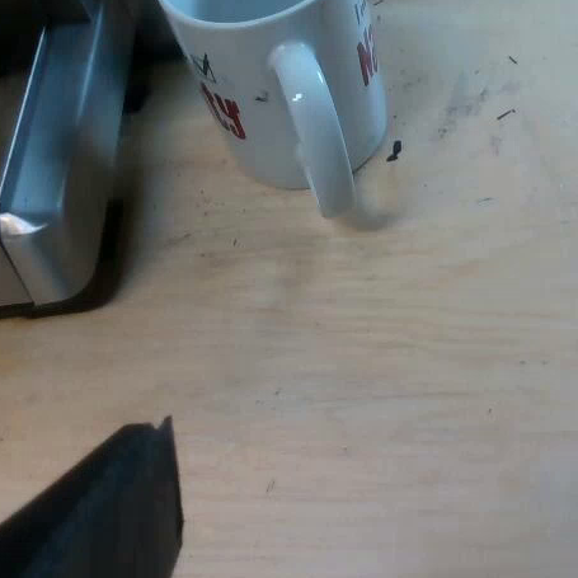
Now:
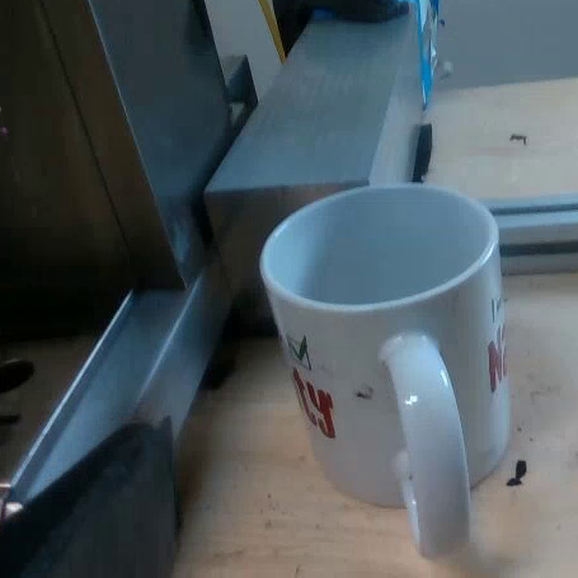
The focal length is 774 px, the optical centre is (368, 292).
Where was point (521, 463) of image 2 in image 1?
[397, 142]
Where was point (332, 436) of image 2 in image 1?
[243, 137]
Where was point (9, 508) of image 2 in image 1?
[1, 219]
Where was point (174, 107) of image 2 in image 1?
out of view
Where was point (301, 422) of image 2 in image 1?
[216, 130]
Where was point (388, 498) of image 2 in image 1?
[296, 182]
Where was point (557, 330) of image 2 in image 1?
[425, 27]
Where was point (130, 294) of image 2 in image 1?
[43, 31]
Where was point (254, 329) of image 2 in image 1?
[160, 53]
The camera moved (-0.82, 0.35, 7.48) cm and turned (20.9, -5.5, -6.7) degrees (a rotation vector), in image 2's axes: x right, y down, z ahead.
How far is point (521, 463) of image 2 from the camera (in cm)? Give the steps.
Same point in image 1: (397, 142)
Lens distortion: small
With the camera's turn undone = (397, 142) rotated by (-20.9, 5.5, 6.7) degrees = (473, 436)
Shift in x = 473 − 521 = -48 px
Pixels from centre = 473 − 368 = 105 px
Depth = (focal length × move right − pixels from centre × move ahead) ÷ shift = (774 × (-0.82) − 105 × 7.48) ÷ (-48) = (-634.68 − 785.4) ÷ (-48) = -1420.08 ÷ (-48) = 29.6 cm
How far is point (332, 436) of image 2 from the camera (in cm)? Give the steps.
Same point in image 1: (243, 137)
Lens distortion: small
With the camera's turn undone = (243, 137) rotated by (-20.9, 5.5, 6.7) degrees = (322, 413)
Shift in y = 413 − 436 = -23 px
Pixels from centre = 413 − 292 = 121 px
Depth = (focal length × move down − pixels from centre × move ahead) ÷ shift = (774 × 0.35 − 121 × 7.48) ÷ (-23) = (270.9 − 905.08) ÷ (-23) = -634.18 ÷ (-23) = 27.6 cm
